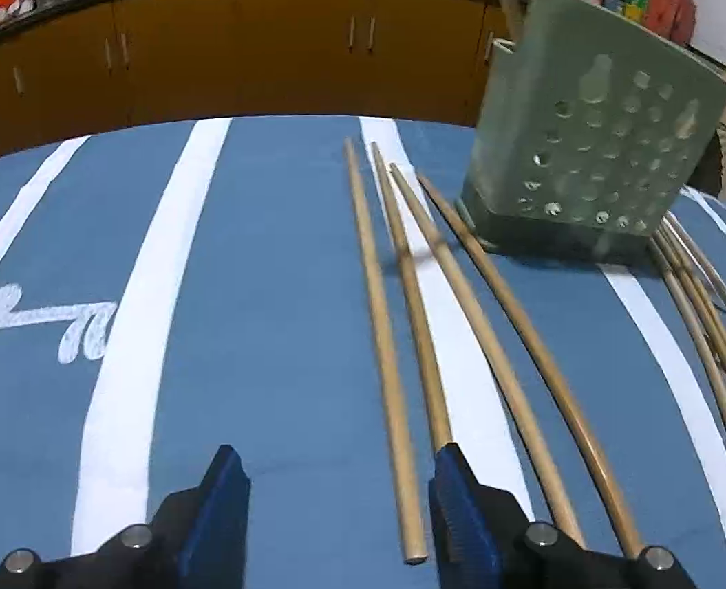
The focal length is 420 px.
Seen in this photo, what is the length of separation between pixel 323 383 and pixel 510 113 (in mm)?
148

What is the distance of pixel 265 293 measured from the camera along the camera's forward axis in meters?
0.18

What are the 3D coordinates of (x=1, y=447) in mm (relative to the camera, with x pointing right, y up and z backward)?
(-141, -54, -111)

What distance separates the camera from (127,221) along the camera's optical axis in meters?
0.21

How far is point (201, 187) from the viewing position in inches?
9.40

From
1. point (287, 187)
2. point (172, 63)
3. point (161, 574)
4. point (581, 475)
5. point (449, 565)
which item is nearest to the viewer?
point (161, 574)

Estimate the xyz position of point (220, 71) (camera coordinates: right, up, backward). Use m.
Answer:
(-0.427, 0.712, -1.139)

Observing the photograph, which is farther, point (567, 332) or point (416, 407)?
point (567, 332)

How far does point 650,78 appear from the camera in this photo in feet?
0.47

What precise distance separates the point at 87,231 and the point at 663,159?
32.4 cm

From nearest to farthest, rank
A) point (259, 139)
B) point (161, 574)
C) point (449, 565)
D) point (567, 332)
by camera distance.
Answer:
point (161, 574)
point (449, 565)
point (567, 332)
point (259, 139)

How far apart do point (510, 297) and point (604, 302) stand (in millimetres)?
67

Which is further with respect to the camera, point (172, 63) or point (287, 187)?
point (172, 63)

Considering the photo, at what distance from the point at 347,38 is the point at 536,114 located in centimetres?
119.7

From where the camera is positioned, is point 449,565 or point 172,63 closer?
point 449,565

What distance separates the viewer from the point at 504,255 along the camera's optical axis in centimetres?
22.2

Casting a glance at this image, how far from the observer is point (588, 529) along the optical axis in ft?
0.39

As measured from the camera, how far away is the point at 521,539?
0.223ft

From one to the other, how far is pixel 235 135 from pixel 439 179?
15.2cm

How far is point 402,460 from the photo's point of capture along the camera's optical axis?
13.0 centimetres

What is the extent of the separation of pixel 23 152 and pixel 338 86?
3.679 ft

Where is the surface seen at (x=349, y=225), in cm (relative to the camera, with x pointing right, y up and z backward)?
(-0.7, 3.7, -22.4)

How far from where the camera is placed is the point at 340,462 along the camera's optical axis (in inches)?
5.16
